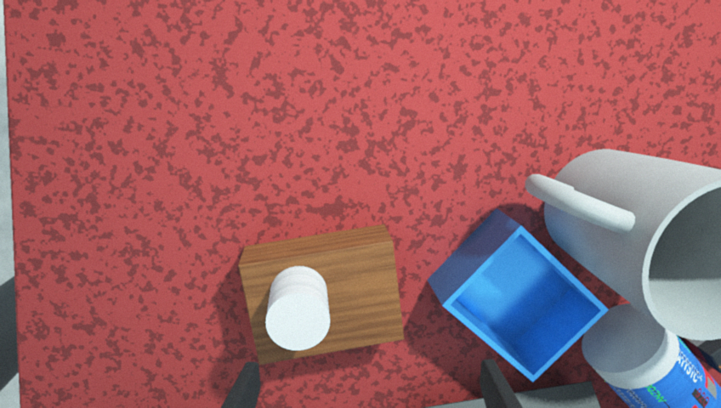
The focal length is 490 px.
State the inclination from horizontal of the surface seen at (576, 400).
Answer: approx. 44°
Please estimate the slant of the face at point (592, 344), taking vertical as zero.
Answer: approx. 0°
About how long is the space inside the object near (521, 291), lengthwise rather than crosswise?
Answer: approx. 6.7 centimetres
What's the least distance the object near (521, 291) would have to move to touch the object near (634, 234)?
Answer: approx. 0.7 centimetres
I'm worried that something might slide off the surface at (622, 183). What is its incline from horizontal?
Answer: approx. 88°
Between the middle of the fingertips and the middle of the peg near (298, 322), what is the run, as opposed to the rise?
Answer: approx. 2.7 centimetres
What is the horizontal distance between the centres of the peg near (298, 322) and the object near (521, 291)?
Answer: approx. 12.0 centimetres
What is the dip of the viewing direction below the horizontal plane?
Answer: approx. 74°
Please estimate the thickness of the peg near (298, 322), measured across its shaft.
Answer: approx. 2.8 centimetres
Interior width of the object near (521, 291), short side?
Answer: approx. 5.1 centimetres
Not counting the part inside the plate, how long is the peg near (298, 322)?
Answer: approx. 3.0 centimetres
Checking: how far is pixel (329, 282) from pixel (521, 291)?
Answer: approx. 11.9 centimetres
